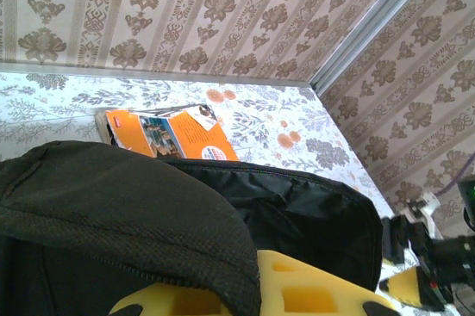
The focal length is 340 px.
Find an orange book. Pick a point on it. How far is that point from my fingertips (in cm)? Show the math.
Where the fingertips would meet: pixel (252, 266), depth ≈ 9.4 cm
Orange book: pixel (186, 132), depth ≈ 60.5 cm
Ahead = object depth − fingertip depth = 60.5 − 9.4 = 51.1 cm
Right of the fingertips ≈ -10.9 cm
Down from the fingertips ≈ -5.5 cm
Straight-line distance = √(ahead² + right² + down²) = √(51.1² + (-10.9)² + (-5.5)²) = 52.5 cm
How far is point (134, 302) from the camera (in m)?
0.065
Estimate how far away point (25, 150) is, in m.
0.455
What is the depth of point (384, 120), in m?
0.857
